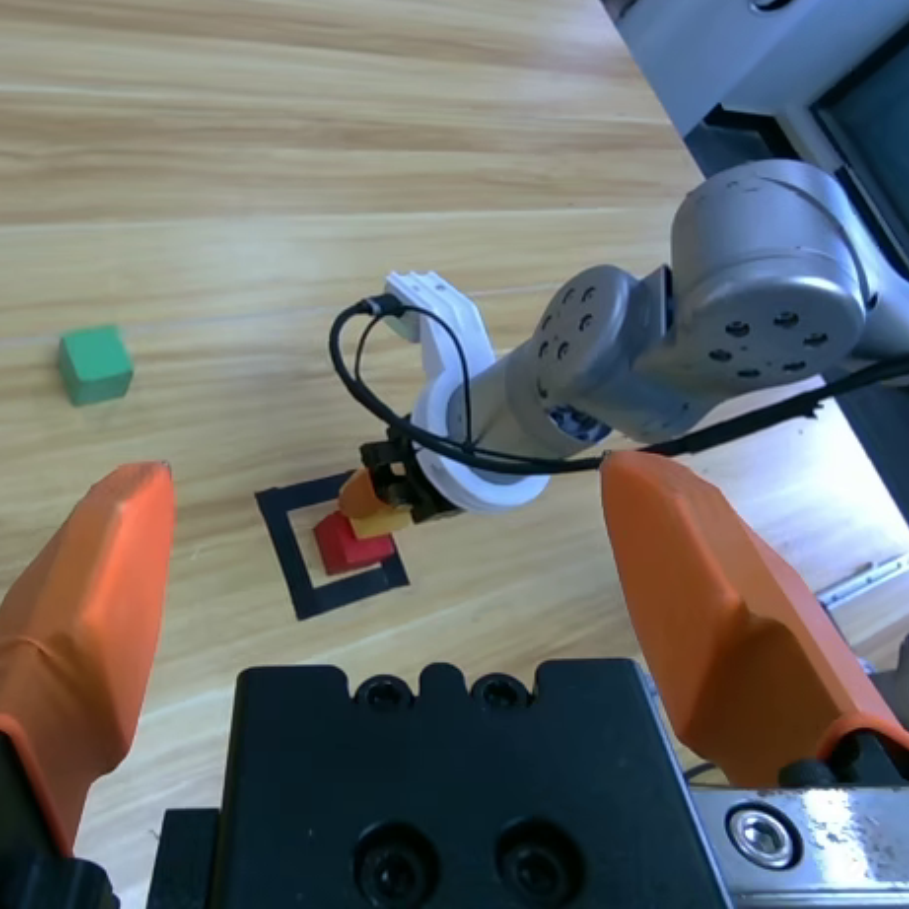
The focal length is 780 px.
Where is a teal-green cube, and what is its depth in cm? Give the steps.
Location: (95, 365)
Edge pixels: (88, 330), (102, 400)
Size in pixels = √((102 − 88)² + (400 − 330)²) = 71 px
Actual size ≈ 5.1 cm
Distance from the camera = focal length × actual size ÷ size in pixels = 780 × 5.1 ÷ 71 = 56.0 cm
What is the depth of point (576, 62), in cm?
105.1
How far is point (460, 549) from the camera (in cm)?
65.3
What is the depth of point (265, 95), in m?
0.781
